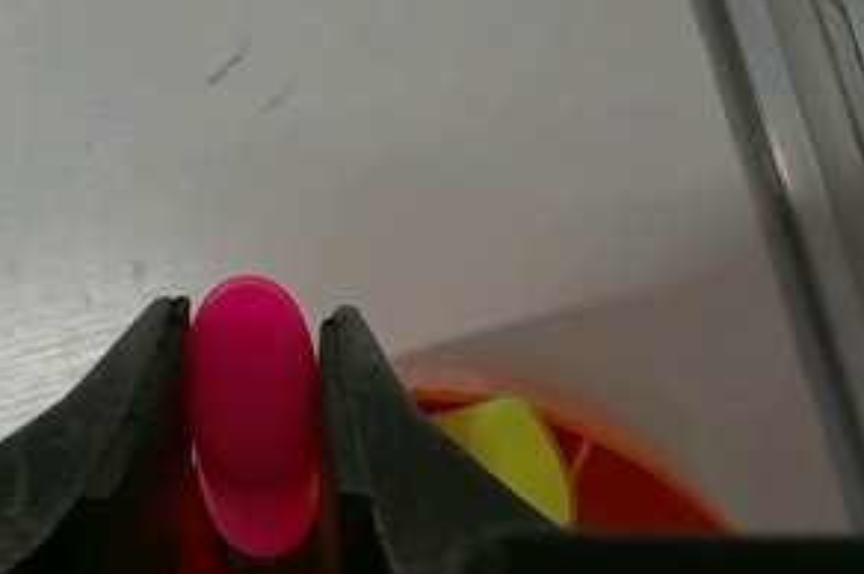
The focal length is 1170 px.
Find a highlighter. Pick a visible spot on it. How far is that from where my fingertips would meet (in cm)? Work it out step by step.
Where the fingertips would meet: pixel (255, 330), depth ≈ 14.9 cm
Highlighter: pixel (252, 421), depth ≈ 13.6 cm
Ahead = object depth − fingertip depth = 13.6 − 14.9 = -1.3 cm
Right of the fingertips ≈ 0.0 cm
Down from the fingertips ≈ 0.9 cm
Total distance = √(ahead² + right² + down²) = √((-1.3)² + 0.0² + 0.9²) = 1.6 cm
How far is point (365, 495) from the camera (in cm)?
8.5
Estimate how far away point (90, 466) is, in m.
0.091
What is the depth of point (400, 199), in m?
0.308
